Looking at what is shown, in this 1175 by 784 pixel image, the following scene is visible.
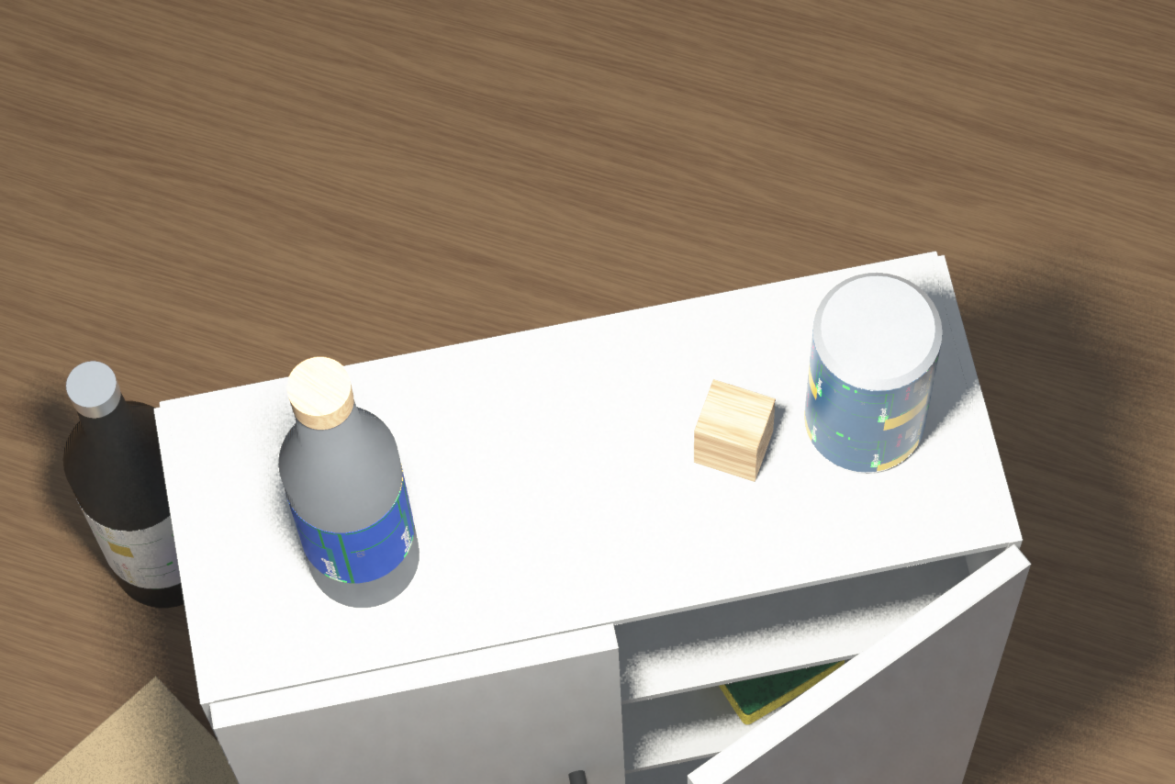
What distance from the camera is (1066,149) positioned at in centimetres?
222.9

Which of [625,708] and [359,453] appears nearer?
[359,453]

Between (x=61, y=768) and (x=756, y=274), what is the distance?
59.8 centimetres

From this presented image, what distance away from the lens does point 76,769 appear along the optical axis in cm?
203.6

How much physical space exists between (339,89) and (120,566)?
42.3cm

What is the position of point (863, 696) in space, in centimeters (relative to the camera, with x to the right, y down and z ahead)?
(14.8, 16.3, 164.4)

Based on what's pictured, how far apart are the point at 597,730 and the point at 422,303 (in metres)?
0.52

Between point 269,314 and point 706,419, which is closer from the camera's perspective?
point 706,419

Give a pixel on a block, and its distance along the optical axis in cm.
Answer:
(733, 430), 162.6 cm

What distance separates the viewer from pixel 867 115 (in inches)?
88.36

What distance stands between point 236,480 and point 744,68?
72.4cm

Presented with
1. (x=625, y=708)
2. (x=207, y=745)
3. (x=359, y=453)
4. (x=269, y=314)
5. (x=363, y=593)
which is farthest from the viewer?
(x=269, y=314)

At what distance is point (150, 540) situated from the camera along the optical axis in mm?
1989

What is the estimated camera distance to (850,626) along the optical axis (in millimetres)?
1781

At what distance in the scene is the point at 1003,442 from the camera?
84.26 inches

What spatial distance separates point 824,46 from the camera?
2.27 meters

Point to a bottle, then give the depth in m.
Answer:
(122, 486), 1.922 m

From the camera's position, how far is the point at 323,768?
172.1cm

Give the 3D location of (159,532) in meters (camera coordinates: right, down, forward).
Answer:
(-0.277, 0.090, 1.983)
